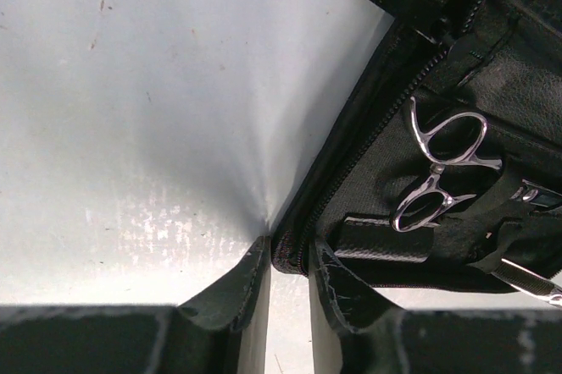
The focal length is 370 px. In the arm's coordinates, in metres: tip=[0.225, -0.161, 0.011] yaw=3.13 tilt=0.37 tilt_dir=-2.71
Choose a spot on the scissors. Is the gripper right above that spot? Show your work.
Scissors: at (428, 195)
Where the gripper would land: (291, 243)
Error right in the image ≈ 0.055 m
Error up in the image ≈ 0.017 m
Image right, in the arm's axes = (cos(yaw), sin(yaw)) = (cos(3.13), sin(3.13)) = (-1.000, 0.012)
Image up, in the arm's axes = (-sin(yaw), cos(yaw)) = (-0.012, -1.000)
Move = error right × image right + error up × image up = 0.055 × (-1.000, 0.012) + 0.017 × (-0.012, -1.000) = (-0.055, -0.016) m
New position = tip + move = (0.225, -0.161) + (-0.055, -0.016) = (0.170, -0.177) m
Length of the move = √((-0.055)² + (-0.016)²) = 0.057 m
Lined up (within 0.02 m)? 0.057 ≥ 0.02, so no
